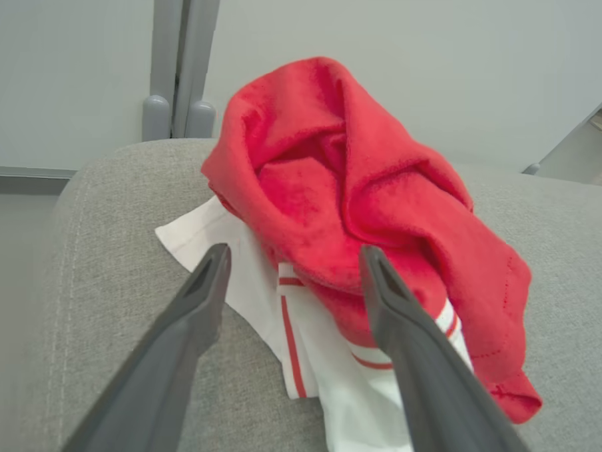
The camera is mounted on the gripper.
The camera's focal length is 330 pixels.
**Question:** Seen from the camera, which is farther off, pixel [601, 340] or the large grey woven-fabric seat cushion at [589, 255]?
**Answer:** The large grey woven-fabric seat cushion at [589, 255]

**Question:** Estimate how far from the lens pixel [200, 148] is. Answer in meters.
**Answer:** Roughly 0.278 m

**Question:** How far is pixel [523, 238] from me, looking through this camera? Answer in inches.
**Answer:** Roughly 13.3 in

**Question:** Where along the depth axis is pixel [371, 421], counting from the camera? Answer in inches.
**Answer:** Roughly 5.6 in

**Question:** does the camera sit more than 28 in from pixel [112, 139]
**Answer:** No

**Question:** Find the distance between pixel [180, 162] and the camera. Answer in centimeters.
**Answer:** Roughly 25.4 cm

